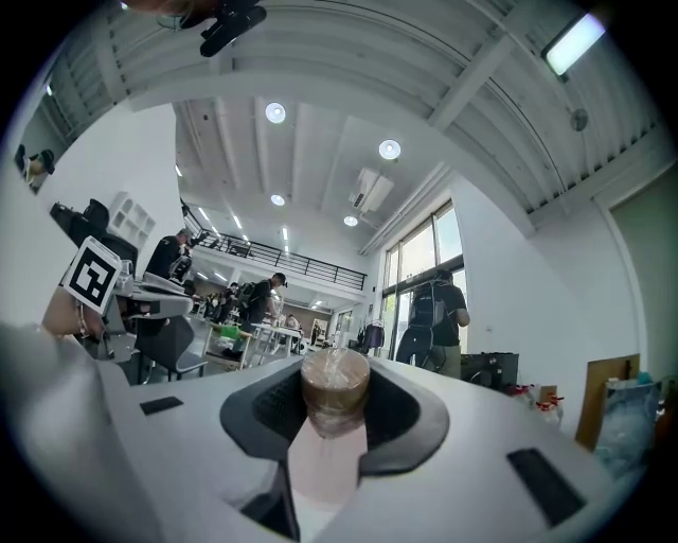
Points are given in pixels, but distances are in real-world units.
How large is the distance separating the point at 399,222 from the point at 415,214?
79.0 cm

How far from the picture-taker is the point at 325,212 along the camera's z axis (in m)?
7.089

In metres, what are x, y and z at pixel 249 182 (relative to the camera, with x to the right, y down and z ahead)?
(-4.091, -4.117, 6.134)

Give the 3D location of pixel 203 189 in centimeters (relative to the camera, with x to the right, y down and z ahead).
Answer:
(-671.2, -417.4, 595.7)

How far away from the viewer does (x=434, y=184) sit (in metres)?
3.676

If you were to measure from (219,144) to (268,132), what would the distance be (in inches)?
87.96

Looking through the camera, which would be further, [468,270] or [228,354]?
[468,270]

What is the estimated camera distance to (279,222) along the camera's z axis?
683.6cm

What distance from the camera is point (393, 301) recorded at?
536.2 cm

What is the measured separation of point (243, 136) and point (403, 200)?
6.426m

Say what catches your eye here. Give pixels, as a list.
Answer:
- bottle (333, 395)

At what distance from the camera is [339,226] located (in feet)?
24.783

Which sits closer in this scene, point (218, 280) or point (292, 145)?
point (292, 145)

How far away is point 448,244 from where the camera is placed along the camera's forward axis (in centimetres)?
357.4

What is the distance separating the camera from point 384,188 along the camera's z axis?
185.84 inches

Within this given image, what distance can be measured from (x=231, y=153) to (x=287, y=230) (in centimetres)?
405.9

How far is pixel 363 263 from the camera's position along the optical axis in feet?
24.574

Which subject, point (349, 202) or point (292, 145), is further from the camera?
point (349, 202)
